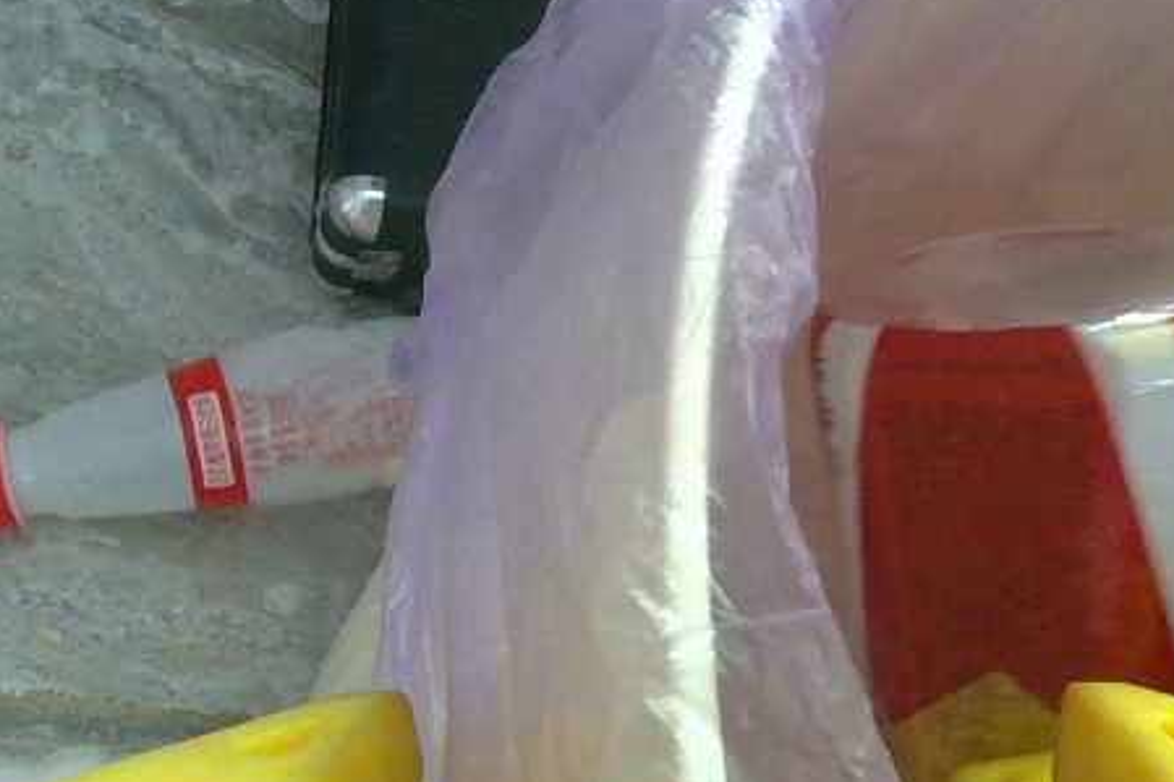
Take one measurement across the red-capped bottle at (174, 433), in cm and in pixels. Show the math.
Real size: about 4.0 cm
Opposite edges: (168, 373), (182, 511)
Size in pixels = sqrt((182 - 168)^2 + (511 - 373)^2) = 139 px
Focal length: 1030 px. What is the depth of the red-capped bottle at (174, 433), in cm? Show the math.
Depth = focal length * real size / size in pixels = 1030 * 4.0 / 139 = 29.6 cm
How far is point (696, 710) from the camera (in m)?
0.06
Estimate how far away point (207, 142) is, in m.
0.37
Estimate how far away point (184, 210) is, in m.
0.35
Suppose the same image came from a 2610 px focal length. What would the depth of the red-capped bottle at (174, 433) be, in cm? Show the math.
Depth = focal length * real size / size in pixels = 2610 * 4.0 / 139 = 75.1 cm
